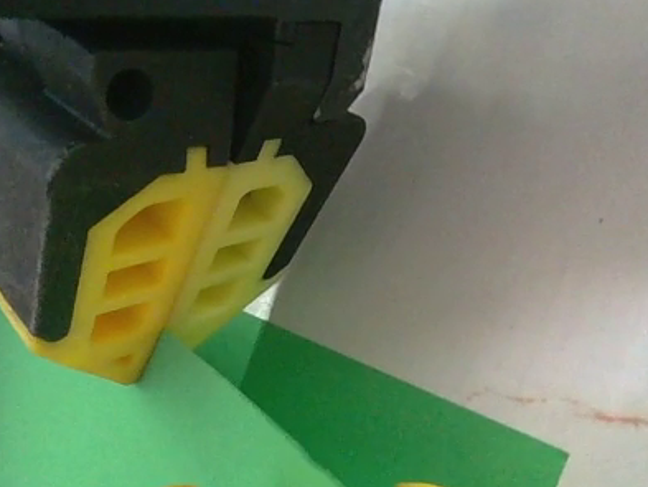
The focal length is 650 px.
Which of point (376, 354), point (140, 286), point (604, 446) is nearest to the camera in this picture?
point (140, 286)

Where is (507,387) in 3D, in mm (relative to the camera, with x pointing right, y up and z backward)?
(37, -29, -133)

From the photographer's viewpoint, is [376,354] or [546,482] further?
[376,354]

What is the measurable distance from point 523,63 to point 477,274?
51 millimetres

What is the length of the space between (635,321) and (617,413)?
0.059 feet

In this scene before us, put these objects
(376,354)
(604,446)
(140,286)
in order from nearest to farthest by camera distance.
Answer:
(140,286) < (604,446) < (376,354)

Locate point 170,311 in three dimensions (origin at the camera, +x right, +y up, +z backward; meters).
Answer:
(-0.027, -0.012, -0.113)

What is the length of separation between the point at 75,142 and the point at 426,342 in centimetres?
9.2

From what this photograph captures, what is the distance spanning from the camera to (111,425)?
0.13 metres

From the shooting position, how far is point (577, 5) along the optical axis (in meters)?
0.15

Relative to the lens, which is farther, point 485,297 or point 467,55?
point 467,55

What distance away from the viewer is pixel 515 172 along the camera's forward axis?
0.480ft

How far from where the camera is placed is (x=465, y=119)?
15.5cm

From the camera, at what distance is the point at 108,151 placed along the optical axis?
0.247 ft

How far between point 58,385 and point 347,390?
0.07m

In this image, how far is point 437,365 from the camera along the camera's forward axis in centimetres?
14.0

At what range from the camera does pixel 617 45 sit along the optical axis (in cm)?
14.6

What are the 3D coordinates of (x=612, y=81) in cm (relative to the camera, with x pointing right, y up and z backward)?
(6.2, 3.4, -14.4)

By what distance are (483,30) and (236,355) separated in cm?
9.9

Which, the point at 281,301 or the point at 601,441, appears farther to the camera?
the point at 281,301

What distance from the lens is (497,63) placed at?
156 mm

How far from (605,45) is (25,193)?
0.412 ft

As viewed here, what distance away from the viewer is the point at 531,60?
0.15 metres
